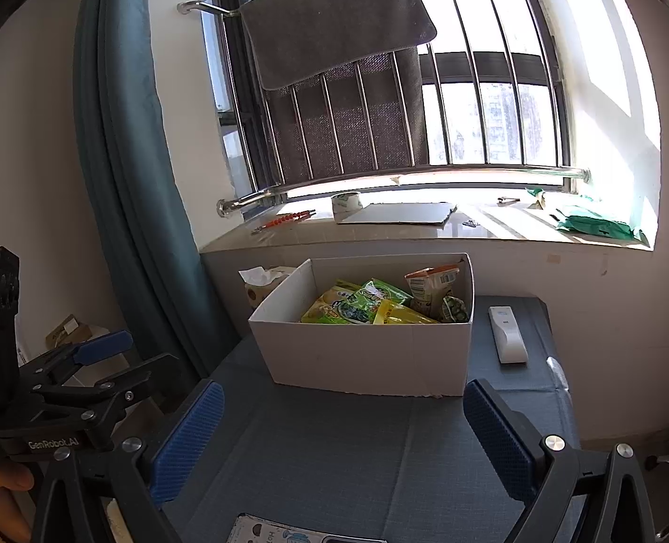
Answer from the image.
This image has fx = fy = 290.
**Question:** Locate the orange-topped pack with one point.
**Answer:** 428,279

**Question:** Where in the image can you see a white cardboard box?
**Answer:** 370,355

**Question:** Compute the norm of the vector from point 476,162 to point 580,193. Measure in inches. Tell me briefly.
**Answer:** That's roughly 15.9in.

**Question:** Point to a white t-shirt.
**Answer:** I'd need a view that shows the white t-shirt, and this one doesn't.

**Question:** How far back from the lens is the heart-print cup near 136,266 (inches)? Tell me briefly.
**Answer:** I don't see a heart-print cup.

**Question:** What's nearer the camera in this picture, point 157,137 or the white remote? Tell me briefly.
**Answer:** The white remote.

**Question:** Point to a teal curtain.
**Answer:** 124,161

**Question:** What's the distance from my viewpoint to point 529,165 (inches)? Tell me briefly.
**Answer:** The camera is 28.8in from point 529,165.

